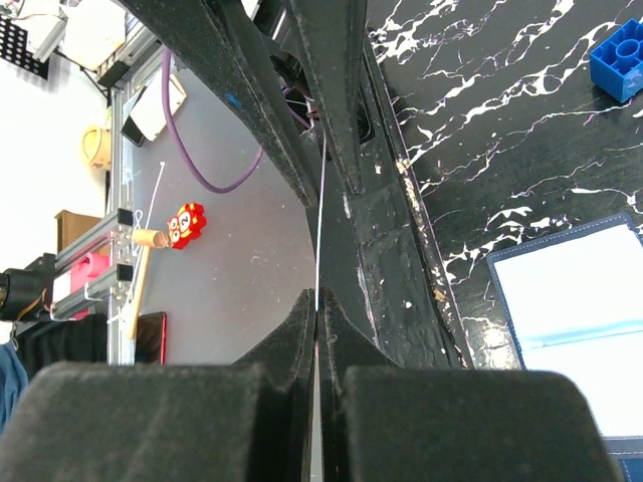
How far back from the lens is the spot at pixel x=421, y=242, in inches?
Roughly 15.1 in.
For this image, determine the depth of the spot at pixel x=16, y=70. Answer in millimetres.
Estimated at 2219 mm.
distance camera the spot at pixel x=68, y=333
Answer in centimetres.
Maybe 87.8 cm.
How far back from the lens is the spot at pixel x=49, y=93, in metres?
2.344 m.
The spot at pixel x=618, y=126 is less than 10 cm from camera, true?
no
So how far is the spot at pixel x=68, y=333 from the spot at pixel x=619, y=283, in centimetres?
Estimated: 100.1 cm.
